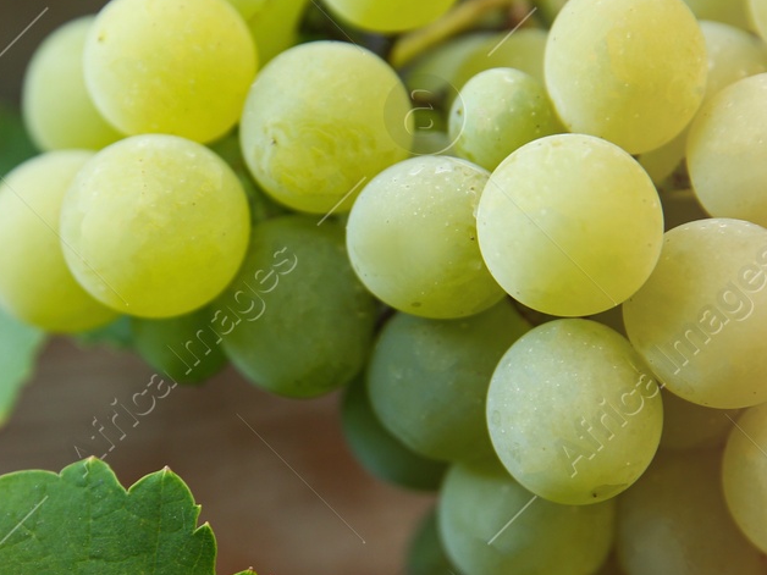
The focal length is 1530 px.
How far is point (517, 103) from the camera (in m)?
0.147
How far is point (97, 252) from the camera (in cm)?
15.1
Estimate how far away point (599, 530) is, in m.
0.155
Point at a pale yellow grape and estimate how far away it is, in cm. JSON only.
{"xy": [154, 226], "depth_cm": 14.9}
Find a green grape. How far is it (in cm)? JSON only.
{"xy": [724, 314], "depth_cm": 13.4}
